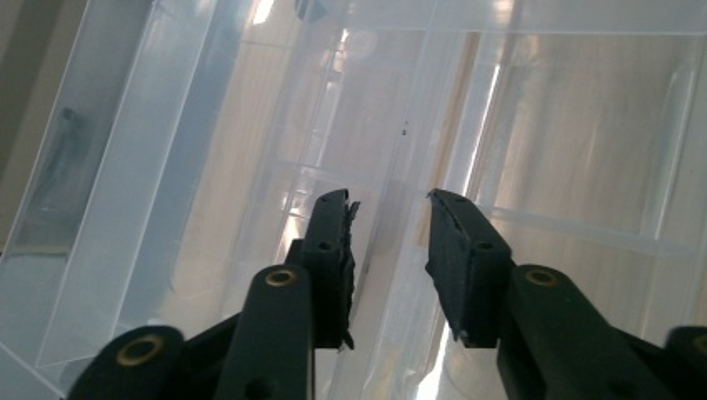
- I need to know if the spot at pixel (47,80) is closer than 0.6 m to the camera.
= No.
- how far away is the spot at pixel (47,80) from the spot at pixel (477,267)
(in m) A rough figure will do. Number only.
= 1.34
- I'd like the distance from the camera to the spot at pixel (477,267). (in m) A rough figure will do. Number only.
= 0.08
